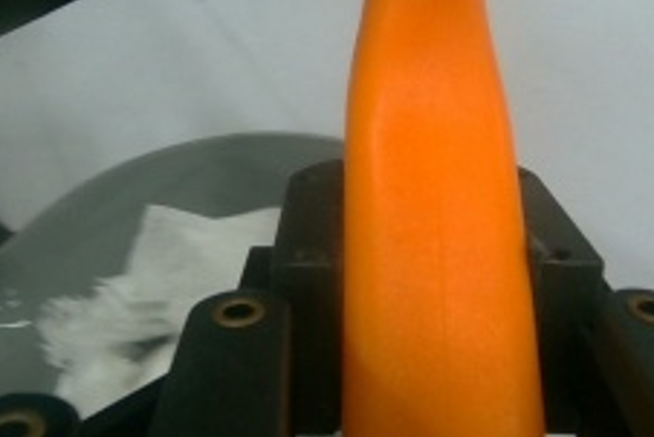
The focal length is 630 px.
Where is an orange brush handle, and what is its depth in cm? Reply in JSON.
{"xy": [444, 423], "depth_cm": 6.8}
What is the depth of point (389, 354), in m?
0.072
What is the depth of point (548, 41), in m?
0.254
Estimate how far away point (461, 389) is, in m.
0.070
